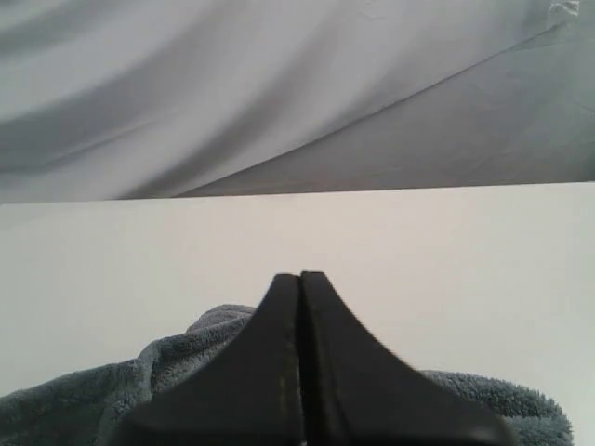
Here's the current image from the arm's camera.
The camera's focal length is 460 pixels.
Estimate the camera's range to the towel located at (x=178, y=363).

337 millimeters

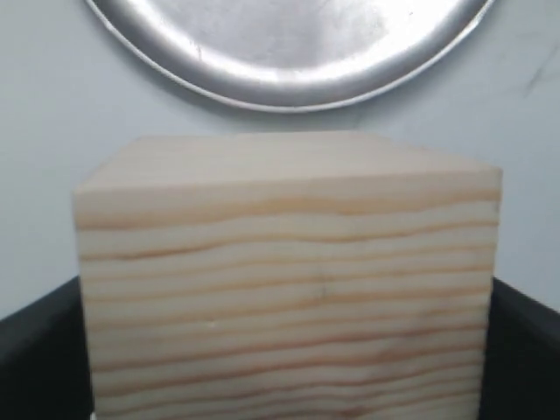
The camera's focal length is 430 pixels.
Estimate the camera's range to the cube located at (x=289, y=262).

72 millimeters

